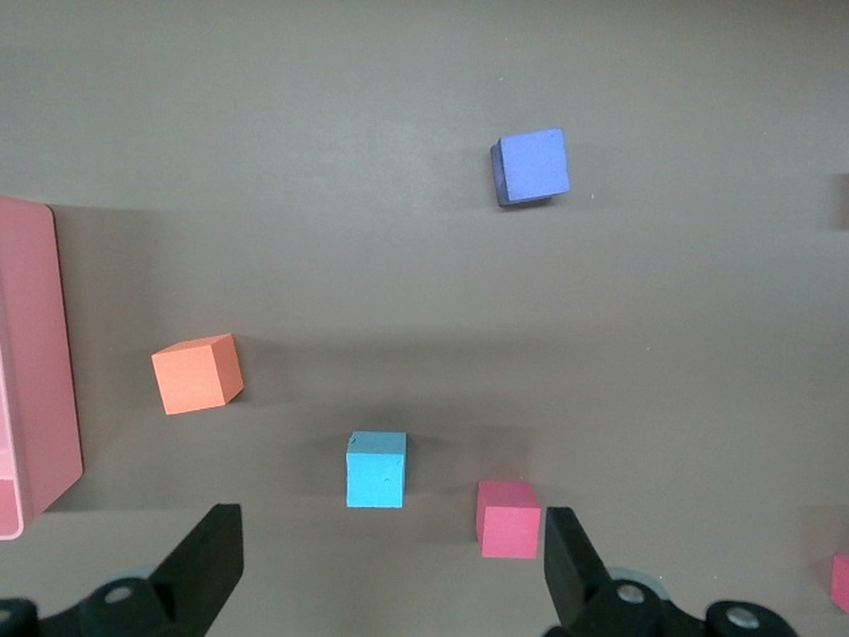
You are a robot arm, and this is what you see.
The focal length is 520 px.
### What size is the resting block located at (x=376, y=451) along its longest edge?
7.9 cm

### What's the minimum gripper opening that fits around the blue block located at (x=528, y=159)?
6.7 cm

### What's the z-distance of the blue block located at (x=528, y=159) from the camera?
47.4 cm

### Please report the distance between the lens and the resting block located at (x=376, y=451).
51.9 cm

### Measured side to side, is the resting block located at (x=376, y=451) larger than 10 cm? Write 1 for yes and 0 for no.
0

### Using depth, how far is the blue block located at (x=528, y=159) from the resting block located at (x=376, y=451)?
31.9 cm

